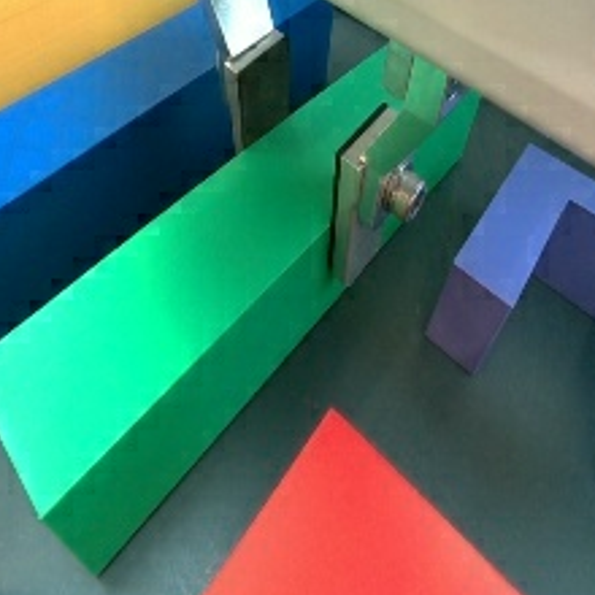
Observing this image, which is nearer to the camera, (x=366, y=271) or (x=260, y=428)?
(x=260, y=428)

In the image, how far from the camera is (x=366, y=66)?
191 millimetres

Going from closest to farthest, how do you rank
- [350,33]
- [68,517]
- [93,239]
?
[68,517]
[93,239]
[350,33]

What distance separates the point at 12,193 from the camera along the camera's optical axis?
0.413 feet

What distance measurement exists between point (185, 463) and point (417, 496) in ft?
0.285

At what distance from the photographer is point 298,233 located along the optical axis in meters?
0.137

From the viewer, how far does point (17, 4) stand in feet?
0.531

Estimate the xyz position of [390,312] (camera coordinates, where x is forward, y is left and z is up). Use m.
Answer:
(0.162, -0.035, -0.004)

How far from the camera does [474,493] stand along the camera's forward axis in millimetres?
130

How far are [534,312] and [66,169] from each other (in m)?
0.175

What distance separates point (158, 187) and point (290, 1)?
3.70 inches

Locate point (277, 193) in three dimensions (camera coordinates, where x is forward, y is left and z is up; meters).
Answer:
(0.146, 0.007, 0.027)

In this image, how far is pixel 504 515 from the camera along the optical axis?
12.8cm

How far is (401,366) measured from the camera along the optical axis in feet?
0.493

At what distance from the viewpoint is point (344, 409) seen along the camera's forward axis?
0.462 feet

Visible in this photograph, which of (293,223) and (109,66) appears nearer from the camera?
(293,223)

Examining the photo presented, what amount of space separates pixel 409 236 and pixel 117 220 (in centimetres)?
11.9

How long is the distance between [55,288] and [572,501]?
0.593 feet

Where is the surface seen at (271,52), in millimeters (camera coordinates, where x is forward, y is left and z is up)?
(146, 9, 64)

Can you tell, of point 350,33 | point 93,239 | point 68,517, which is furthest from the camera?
point 350,33

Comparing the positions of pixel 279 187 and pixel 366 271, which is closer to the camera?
pixel 279 187

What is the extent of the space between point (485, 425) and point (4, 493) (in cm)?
15.0

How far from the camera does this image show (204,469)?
12.7cm
